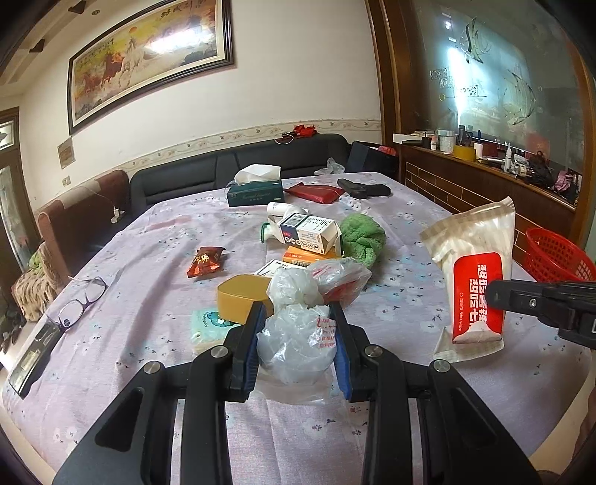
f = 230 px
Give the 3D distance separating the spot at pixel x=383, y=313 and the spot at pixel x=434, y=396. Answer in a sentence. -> The direct distance between the spot at pixel x=383, y=313 and the spot at pixel x=434, y=396 works out to 19.1 cm.
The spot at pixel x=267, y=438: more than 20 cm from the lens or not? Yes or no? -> no
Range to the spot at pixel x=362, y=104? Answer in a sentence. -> The spot at pixel x=362, y=104 appears at a camera distance of 157.6 cm.
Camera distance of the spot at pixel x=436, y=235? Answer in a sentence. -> Judging by eye, the spot at pixel x=436, y=235 is 13.5 cm from the camera.
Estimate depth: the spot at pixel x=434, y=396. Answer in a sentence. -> The distance from the camera to the spot at pixel x=434, y=396 is 5.1 cm.
